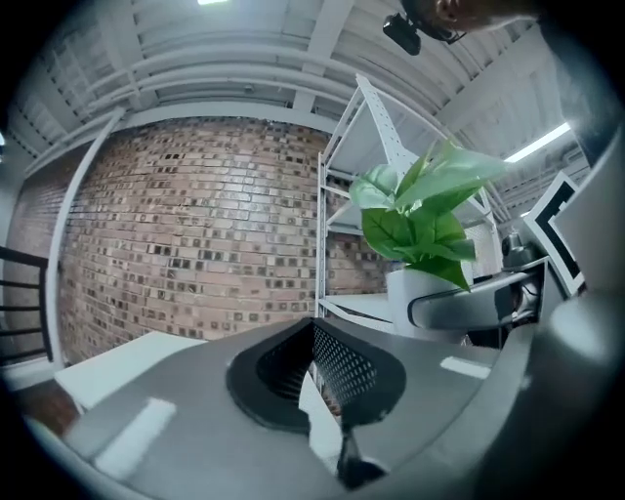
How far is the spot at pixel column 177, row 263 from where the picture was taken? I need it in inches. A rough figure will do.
approx. 24 in
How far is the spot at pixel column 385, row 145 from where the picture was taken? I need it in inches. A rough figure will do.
approx. 12 in
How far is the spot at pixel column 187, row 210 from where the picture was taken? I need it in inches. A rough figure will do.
approx. 27 in
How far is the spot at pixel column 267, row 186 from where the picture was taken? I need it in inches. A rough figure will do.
approx. 33 in
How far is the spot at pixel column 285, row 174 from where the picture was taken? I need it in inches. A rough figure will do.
approx. 35 in
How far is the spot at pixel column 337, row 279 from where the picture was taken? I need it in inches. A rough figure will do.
approx. 34 in
